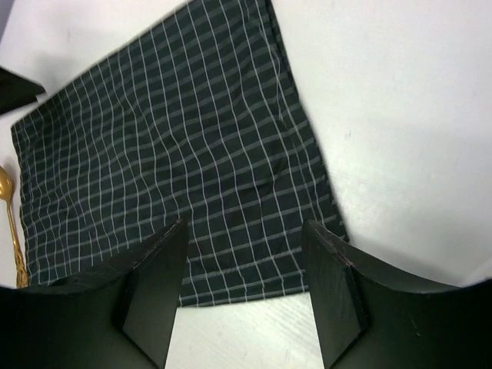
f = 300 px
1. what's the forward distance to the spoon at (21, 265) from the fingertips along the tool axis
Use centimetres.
Along the gripper's pointing direction, the spoon at (21, 265) lies ahead of the fingertips by 9.8 centimetres.
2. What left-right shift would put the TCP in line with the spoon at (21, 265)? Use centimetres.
To be in line with the spoon at (21, 265), the fingertips should slide 30.2 centimetres to the left.
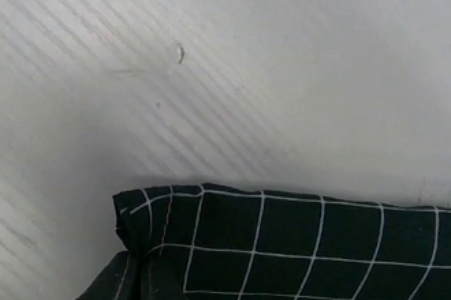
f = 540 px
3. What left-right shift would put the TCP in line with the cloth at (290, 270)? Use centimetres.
To be in line with the cloth at (290, 270), the fingertips should slide 4.4 centimetres to the right.
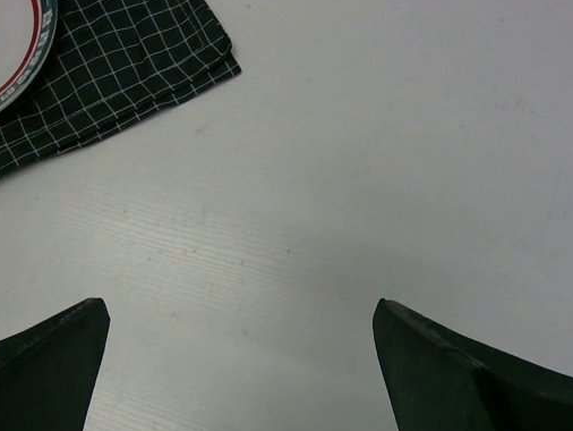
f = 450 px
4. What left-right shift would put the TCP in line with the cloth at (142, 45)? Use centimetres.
To be in line with the cloth at (142, 45), the fingertips should slide 8.0 centimetres to the left.
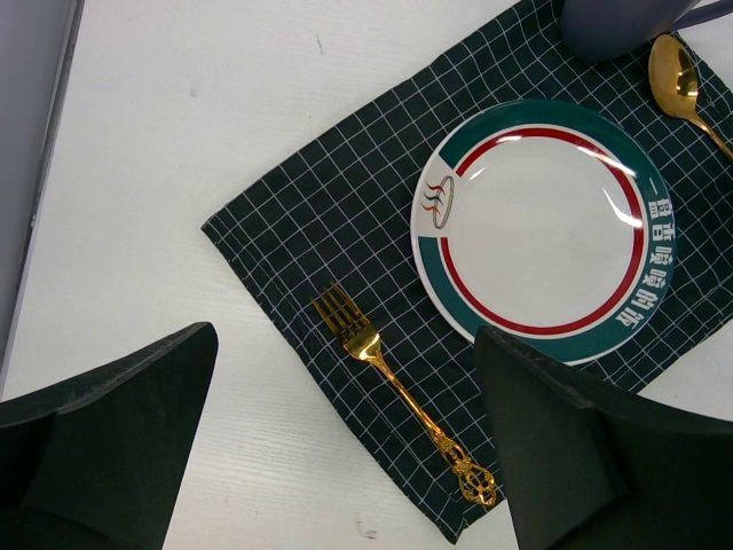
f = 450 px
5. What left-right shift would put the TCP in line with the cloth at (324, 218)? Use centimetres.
To be in line with the cloth at (324, 218), the fingertips should slide 2.4 centimetres to the left.
